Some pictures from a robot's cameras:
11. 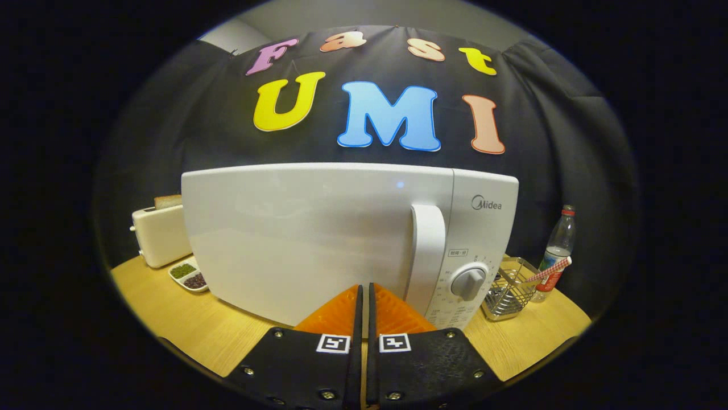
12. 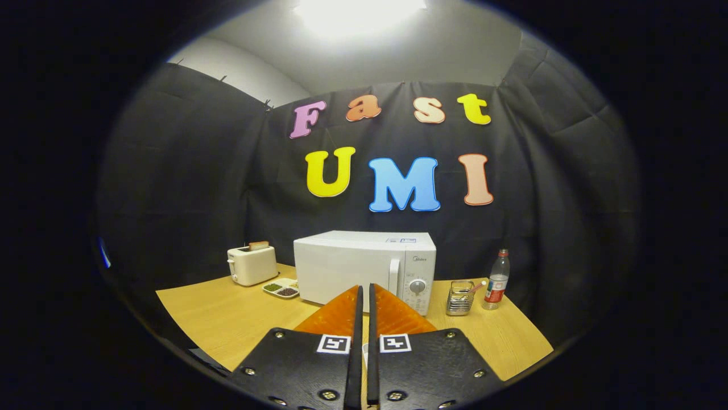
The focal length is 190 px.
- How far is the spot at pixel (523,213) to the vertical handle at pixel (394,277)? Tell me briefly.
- Best guess: 0.775 m.
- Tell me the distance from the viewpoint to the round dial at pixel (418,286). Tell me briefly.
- 0.408 m.
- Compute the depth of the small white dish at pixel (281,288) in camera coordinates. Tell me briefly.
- 0.607 m, roughly.
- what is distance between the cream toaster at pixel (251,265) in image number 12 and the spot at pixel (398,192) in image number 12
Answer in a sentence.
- It comes to 0.771 m.
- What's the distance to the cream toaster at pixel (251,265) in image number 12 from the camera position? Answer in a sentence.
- That's 0.622 m.
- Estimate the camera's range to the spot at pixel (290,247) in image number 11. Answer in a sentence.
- That's 0.152 m.
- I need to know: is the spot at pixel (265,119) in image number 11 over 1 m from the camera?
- No
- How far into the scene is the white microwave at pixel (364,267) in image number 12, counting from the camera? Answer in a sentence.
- I'd estimate 0.452 m.
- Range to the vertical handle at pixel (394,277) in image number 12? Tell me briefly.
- 0.412 m from the camera.
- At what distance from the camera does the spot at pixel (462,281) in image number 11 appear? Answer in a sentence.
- It's 0.148 m away.
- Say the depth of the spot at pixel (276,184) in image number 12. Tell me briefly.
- Looks like 1.060 m.
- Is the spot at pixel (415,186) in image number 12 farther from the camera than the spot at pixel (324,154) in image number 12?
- No
